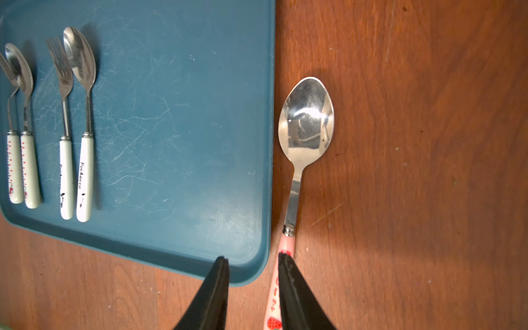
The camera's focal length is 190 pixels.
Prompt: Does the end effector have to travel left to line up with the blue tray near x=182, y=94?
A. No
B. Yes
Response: B.

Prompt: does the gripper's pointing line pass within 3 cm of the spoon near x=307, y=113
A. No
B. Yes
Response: A.

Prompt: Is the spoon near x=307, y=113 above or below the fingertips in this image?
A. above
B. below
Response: A.

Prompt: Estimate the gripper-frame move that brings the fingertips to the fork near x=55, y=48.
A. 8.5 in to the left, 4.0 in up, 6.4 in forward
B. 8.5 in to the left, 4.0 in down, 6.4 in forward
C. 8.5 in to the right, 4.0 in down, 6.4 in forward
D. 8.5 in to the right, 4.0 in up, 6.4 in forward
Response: A.

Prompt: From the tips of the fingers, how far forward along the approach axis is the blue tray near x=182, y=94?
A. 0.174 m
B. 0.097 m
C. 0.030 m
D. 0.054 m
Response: B.

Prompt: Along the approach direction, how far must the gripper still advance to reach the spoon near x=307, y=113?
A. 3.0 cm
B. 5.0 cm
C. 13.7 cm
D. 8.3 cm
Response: B.

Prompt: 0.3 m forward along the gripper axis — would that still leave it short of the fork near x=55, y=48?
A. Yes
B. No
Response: B.

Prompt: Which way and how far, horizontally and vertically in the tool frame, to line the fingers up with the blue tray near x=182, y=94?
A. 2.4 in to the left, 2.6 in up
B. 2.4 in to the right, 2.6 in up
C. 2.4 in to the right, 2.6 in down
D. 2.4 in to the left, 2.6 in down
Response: A.

